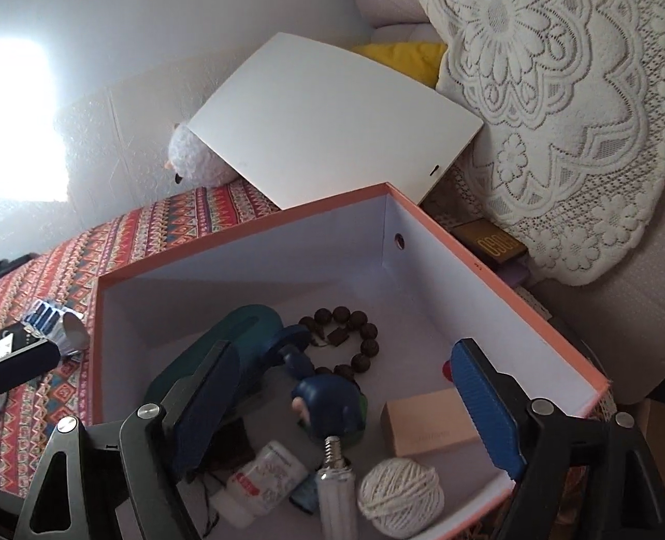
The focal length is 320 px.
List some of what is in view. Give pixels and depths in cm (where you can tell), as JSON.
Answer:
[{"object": "lace cushion", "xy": [560, 90]}, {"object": "twine ball", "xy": [402, 497], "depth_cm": 17.5}, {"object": "light bulb", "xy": [337, 499], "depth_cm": 19.2}, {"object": "pink-rimmed box", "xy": [228, 241], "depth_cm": 31.3}, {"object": "bead bracelet", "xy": [352, 334]}, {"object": "blue figurine", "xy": [332, 406], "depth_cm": 23.3}]

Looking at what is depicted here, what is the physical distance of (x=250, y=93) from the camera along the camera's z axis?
0.558 metres

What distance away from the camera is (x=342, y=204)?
1.140 ft

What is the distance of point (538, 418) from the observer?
62mm

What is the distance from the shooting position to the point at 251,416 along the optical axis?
28.5cm

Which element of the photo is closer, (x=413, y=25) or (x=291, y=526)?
(x=291, y=526)

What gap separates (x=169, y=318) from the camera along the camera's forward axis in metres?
0.329

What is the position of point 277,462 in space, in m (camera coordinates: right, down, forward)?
(-0.045, 0.154, 0.219)

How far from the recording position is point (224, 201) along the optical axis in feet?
2.023

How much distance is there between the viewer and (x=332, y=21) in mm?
617

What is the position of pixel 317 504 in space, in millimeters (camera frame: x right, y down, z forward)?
(-14, 188, 205)

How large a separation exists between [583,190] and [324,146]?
38.5 centimetres

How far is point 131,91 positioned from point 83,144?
178 millimetres

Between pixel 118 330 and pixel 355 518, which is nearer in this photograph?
pixel 355 518

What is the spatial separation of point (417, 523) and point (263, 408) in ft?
0.598

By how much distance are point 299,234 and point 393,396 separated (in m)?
0.197

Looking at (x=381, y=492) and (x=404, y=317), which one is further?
(x=404, y=317)

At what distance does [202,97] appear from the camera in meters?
0.626
